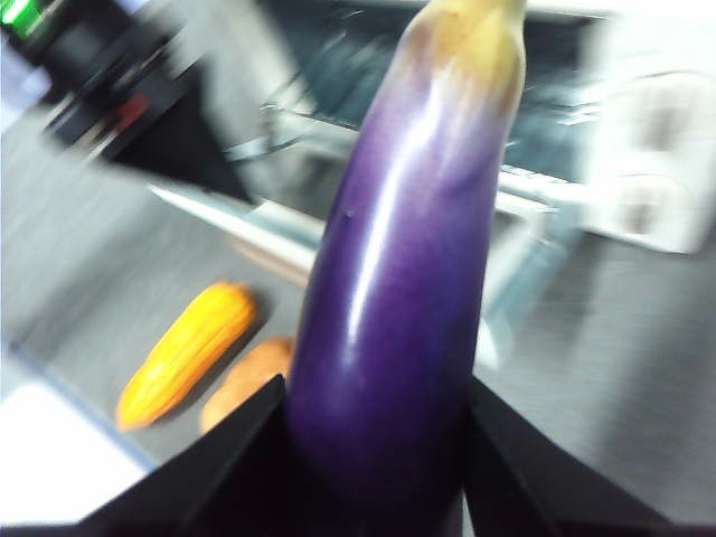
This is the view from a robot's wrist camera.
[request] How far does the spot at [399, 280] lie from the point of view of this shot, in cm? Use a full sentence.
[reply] From the viewpoint of this photo, the spot at [399, 280] is 9 centimeters away.
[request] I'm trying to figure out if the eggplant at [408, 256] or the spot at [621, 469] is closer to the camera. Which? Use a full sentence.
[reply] Of the spot at [621, 469] and the eggplant at [408, 256], the one nearer the lens is the eggplant at [408, 256].
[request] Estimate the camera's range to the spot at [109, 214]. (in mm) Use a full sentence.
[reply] In this image, the depth of the spot at [109, 214] is roughly 551 millimeters.
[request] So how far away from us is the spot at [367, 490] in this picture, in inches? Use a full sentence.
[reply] The camera is separated from the spot at [367, 490] by 3 inches.
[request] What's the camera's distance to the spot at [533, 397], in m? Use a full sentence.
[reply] Along the camera's viewing axis, the spot at [533, 397] is 0.34 meters out.
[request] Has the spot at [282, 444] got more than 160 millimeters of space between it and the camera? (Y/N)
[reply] N
